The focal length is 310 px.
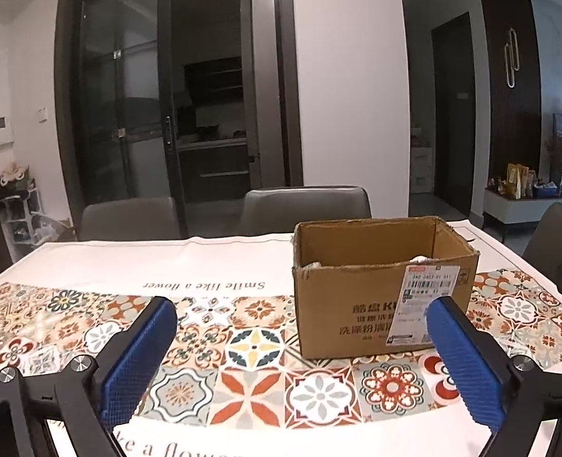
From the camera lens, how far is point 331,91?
143.1 centimetres

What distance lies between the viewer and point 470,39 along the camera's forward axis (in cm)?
207.9

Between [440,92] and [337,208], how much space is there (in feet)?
10.243

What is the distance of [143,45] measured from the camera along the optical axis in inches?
57.38

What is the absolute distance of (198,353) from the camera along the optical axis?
1.397 ft

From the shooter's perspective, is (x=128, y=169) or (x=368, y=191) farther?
(x=128, y=169)

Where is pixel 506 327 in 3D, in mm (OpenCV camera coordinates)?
(356, 165, 378)

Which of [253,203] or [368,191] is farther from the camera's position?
[368,191]

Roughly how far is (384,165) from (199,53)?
2841 millimetres

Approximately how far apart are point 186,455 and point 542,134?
10.880ft

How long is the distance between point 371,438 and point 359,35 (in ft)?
5.323

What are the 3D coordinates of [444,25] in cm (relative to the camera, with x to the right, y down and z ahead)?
(176.2, -221.3, 246.9)

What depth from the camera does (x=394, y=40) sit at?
1.304 meters

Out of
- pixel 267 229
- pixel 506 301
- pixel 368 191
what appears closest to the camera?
pixel 506 301

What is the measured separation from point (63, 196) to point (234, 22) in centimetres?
272.0

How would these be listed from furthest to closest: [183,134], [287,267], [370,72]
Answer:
[183,134], [370,72], [287,267]

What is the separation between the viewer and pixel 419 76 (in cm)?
318.1

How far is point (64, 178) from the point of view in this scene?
1.653m

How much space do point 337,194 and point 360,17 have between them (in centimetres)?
109.4

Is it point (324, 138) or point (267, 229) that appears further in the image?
point (324, 138)

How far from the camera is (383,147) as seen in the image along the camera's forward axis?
59.86 inches

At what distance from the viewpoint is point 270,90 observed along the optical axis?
157.3 centimetres

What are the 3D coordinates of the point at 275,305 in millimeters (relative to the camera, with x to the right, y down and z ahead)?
(-10, 137, 535)
